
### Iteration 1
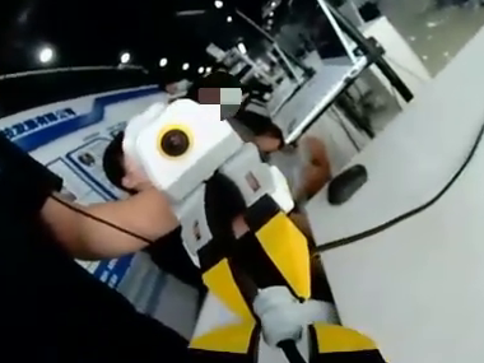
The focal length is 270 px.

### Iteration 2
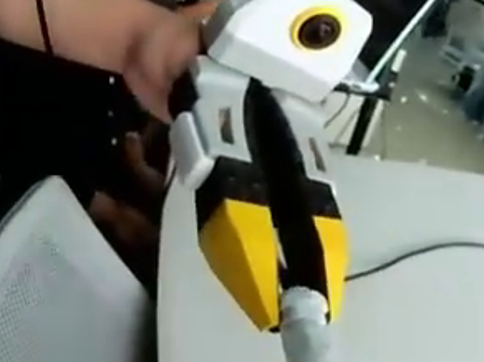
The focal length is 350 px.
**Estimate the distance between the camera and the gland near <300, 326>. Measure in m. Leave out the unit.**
0.110

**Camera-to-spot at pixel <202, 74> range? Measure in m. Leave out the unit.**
0.164

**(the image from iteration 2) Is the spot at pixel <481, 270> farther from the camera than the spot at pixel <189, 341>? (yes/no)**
yes

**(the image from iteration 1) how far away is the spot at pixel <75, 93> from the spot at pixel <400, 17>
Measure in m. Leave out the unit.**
5.090

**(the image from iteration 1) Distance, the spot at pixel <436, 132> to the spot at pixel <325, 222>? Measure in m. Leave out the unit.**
0.280

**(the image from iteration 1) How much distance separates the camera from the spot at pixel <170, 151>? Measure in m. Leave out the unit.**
0.177

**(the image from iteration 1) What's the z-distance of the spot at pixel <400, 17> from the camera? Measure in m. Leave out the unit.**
3.581

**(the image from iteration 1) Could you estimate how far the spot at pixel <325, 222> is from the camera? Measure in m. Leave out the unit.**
0.511

